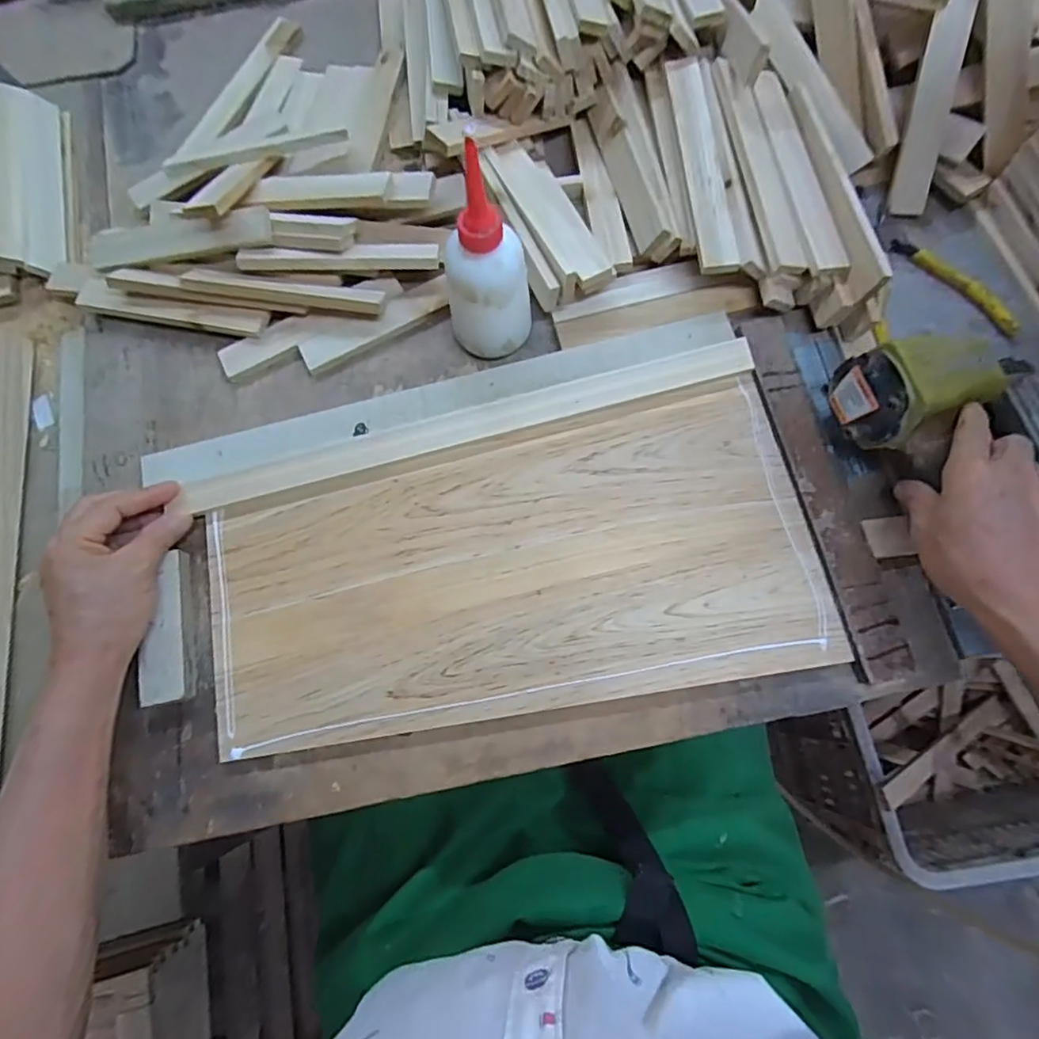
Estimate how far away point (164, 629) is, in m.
0.40
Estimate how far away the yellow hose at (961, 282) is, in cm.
47.6
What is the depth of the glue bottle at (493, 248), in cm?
39.9
